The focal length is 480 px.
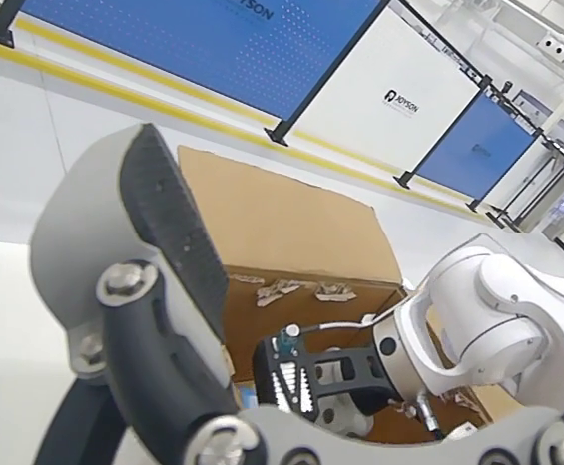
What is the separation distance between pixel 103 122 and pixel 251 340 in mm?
1731

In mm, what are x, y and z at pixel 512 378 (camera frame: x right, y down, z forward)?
(197, 130, 408)

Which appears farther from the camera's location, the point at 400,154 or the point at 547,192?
the point at 547,192

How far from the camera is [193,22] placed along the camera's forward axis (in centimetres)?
220.7

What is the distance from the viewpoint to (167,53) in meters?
2.28

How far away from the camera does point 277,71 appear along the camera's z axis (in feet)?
8.44

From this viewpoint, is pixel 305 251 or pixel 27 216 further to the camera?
pixel 27 216

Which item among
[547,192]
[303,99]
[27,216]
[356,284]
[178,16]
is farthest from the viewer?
[547,192]

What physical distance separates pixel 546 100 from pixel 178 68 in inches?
290.59

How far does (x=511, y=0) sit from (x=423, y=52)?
6.42 metres

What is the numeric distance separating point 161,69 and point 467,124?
2478mm

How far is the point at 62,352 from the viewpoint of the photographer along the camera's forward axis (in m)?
0.50

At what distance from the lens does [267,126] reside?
2944 mm

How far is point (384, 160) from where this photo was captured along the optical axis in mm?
3577

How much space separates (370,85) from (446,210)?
5.897 feet

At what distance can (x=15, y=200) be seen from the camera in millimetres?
1528

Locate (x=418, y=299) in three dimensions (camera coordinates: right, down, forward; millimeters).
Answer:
(124, 63, 440)

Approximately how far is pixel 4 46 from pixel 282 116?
1365 mm

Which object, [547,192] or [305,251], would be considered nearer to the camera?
[305,251]

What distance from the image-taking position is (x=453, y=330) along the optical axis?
41.0cm

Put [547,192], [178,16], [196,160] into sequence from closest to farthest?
[196,160] → [178,16] → [547,192]

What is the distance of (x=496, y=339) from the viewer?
38.2 cm

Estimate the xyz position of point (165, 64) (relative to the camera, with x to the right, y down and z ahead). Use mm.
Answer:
(-557, -791, 2320)
